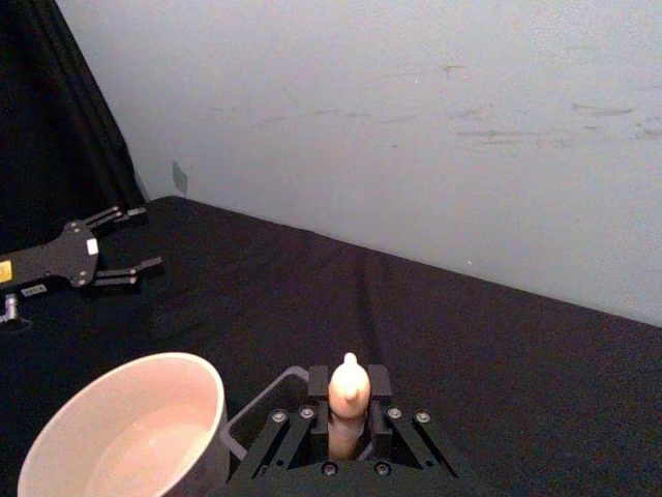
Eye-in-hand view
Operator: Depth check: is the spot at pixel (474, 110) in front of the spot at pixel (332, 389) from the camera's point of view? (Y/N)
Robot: N.
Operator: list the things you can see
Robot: a pale round container, a gripper holding a pale rounded object, a dark tray-like thing, another robot gripper, black cloth and a scuffed grey wall.
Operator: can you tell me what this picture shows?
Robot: a gripper holds a smooth pale object above a black-covered surface, with a light bowl-like container beside it and a second robot arm off to the left.
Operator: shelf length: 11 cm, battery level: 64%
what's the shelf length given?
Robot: 11 cm
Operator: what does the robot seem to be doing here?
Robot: gripping an object near a bowl
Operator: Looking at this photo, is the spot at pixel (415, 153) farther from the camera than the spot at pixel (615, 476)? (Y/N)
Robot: Y.
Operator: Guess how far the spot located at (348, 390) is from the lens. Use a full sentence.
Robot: The distance from the camera to the spot located at (348, 390) is 6 inches.
